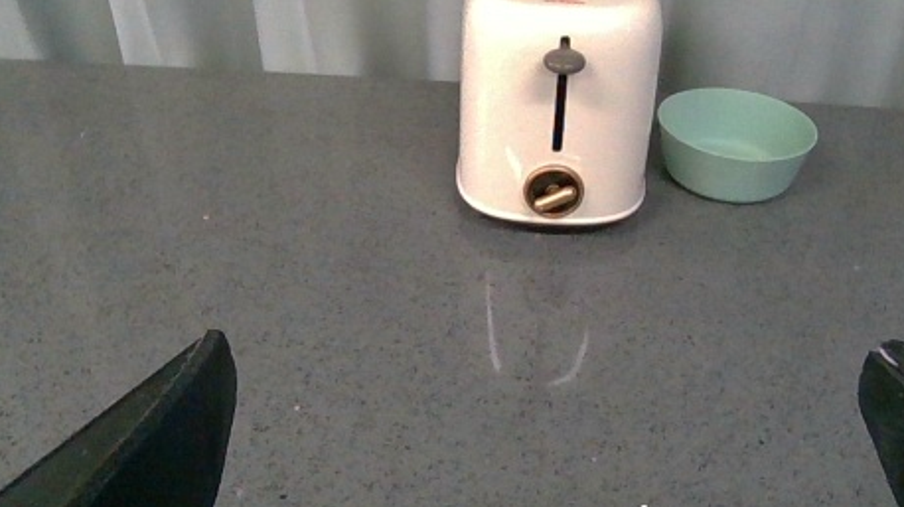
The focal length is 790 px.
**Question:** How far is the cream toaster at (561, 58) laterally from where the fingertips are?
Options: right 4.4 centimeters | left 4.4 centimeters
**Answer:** right 4.4 centimeters

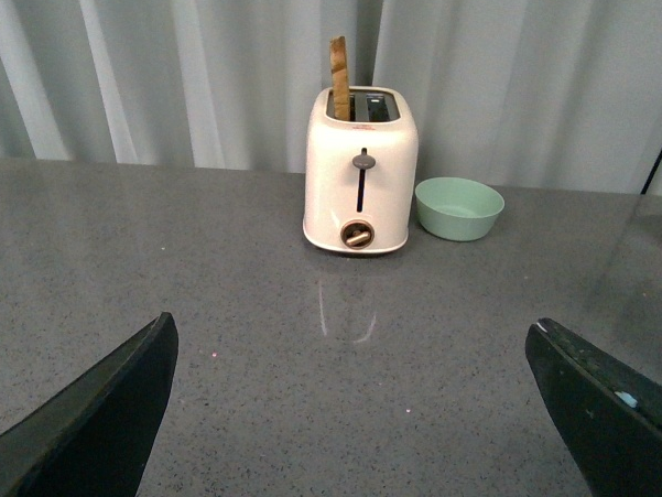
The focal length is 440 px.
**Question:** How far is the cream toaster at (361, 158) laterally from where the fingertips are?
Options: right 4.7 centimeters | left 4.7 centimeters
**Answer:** right 4.7 centimeters

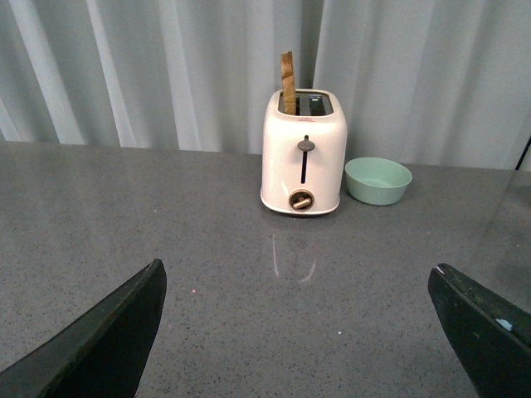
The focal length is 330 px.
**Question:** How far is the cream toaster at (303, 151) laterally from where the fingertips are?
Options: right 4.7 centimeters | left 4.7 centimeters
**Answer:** right 4.7 centimeters

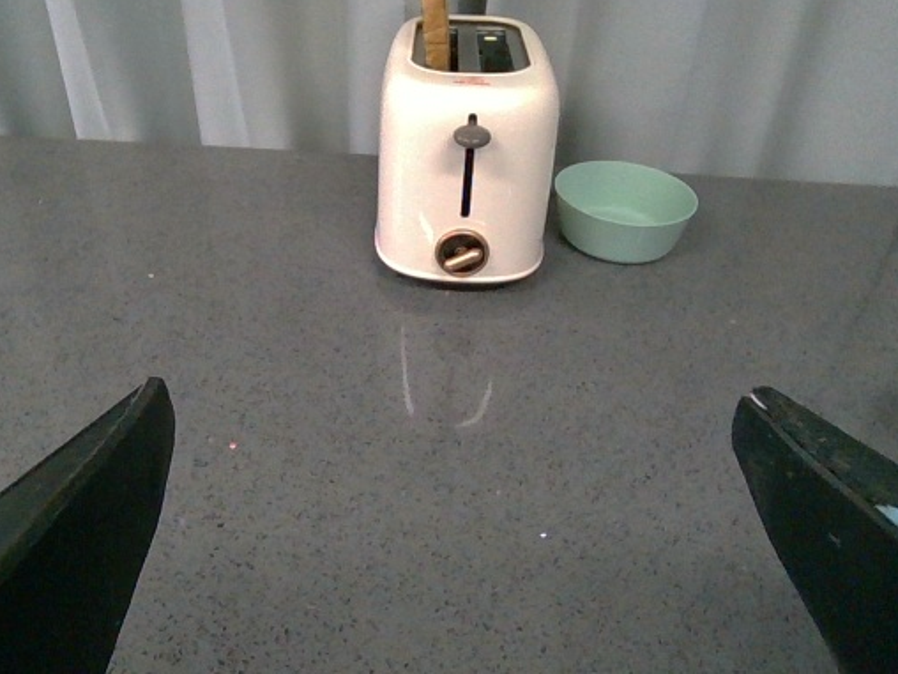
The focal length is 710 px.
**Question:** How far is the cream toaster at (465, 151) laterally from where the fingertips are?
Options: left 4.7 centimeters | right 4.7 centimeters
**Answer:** right 4.7 centimeters

